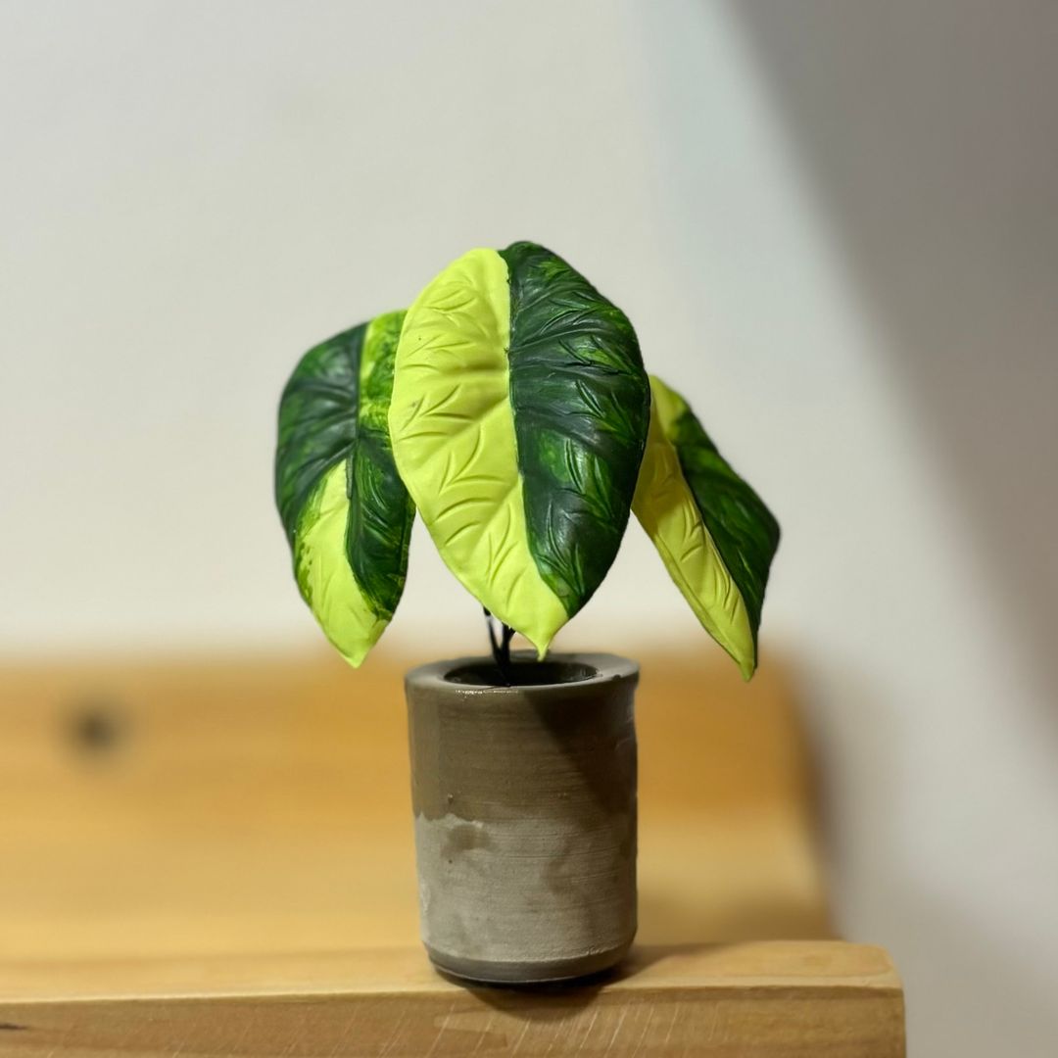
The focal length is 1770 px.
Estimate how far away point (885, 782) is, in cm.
30.4
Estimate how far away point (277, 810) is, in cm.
30.8
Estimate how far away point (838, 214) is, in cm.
30.0
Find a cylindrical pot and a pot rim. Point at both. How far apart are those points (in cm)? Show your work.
Cylindrical pot: pixel (526, 816), depth ≈ 22.9 cm
Pot rim: pixel (536, 691), depth ≈ 22.8 cm
Gap across the image ≈ 1.6 cm
Depth gap = 22.9 - 22.8 = 0.1 cm
Distance = √(gap across the image² + depth gap²) = √(1.6² + 0.1²) = 1.6 cm
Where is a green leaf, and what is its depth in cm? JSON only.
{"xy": [519, 431], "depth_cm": 21.4}
